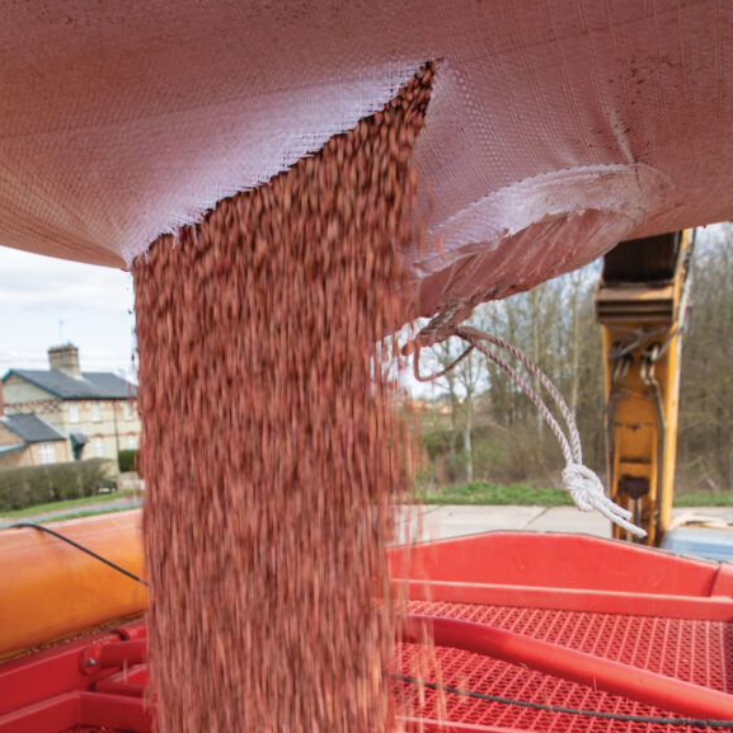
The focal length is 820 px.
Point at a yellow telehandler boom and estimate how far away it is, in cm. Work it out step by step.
Position in the image: (643, 372)
Edges: (640, 539), (645, 238)
Span in the image = sqrt((645 - 640)^2 + (539 - 238)^2) = 301 px
Actual span: about 170.0 cm
Distance = focal length * actual span / span in the image = 820 * 170.0 / 301 = 463.1 cm
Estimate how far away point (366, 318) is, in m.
2.447
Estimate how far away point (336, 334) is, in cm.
246.4
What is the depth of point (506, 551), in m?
3.925
